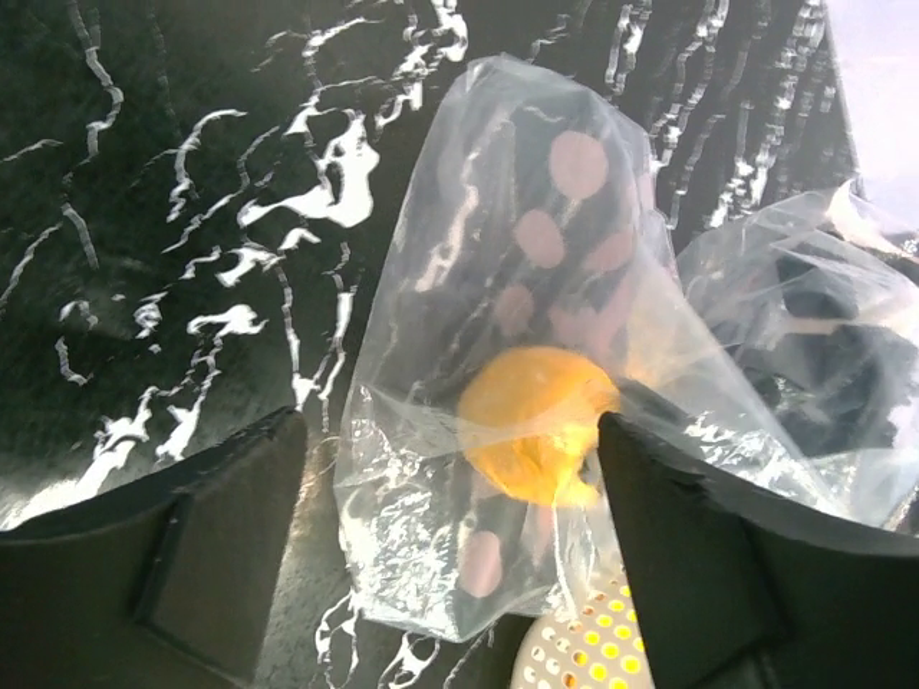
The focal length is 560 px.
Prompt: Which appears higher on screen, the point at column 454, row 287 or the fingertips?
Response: In the picture, the point at column 454, row 287 appears higher than the fingertips.

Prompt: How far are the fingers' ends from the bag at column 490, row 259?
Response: Estimated at 116 mm.

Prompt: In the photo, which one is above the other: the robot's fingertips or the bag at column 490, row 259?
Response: In the photo, the bag at column 490, row 259 is above the robot's fingertips.

